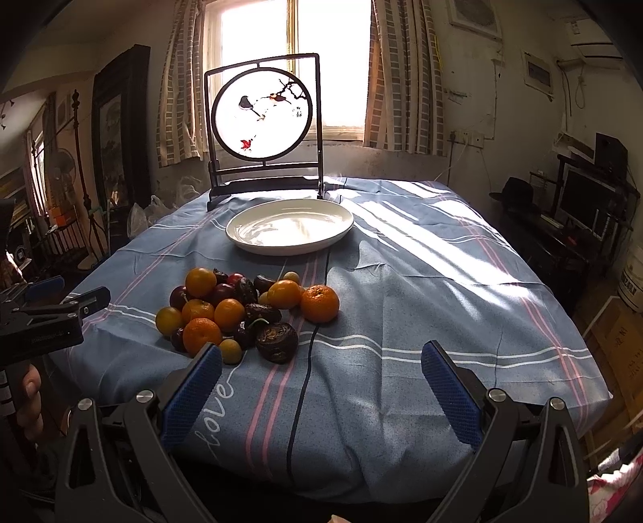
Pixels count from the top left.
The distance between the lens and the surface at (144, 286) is 14.1 inches.
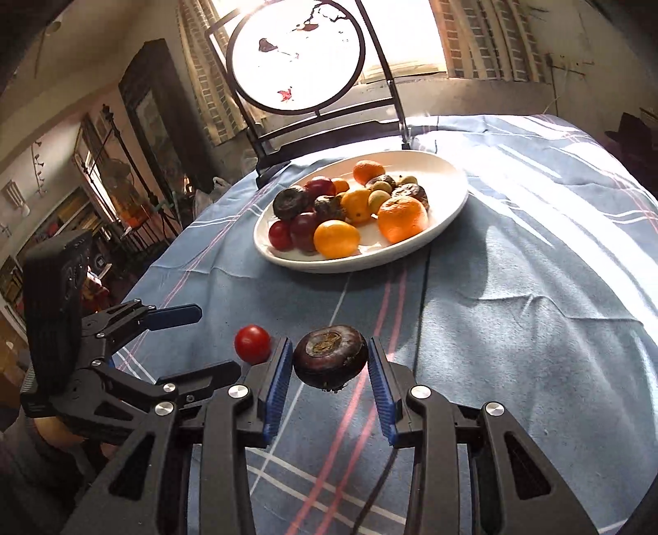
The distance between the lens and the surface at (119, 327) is 5.7 inches.
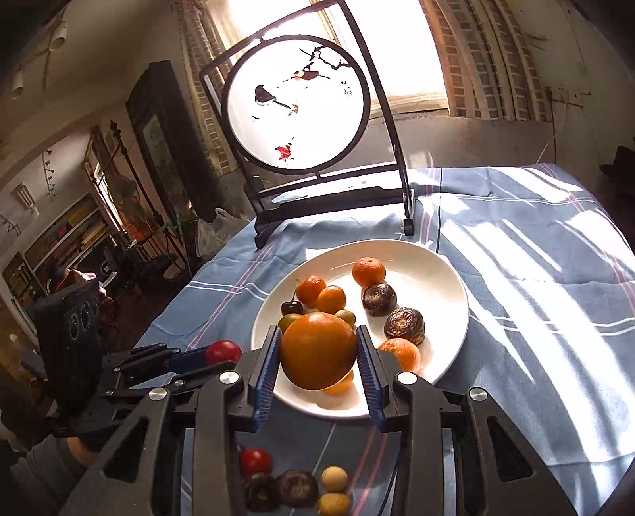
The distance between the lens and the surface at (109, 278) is 106.3 inches.
